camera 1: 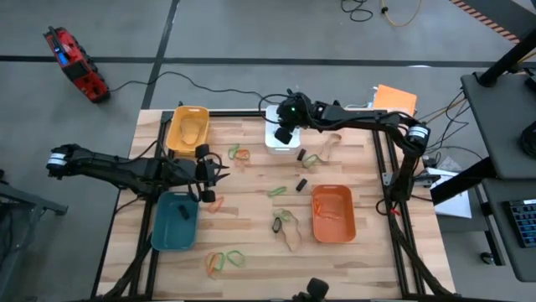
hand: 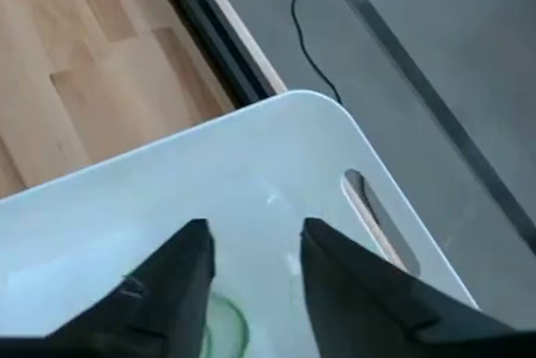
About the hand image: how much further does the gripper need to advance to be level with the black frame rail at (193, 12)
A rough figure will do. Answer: 22 centimetres
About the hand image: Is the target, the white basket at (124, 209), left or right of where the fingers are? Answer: left
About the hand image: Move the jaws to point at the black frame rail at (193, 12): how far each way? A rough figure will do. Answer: left: 3 centimetres; up: 4 centimetres
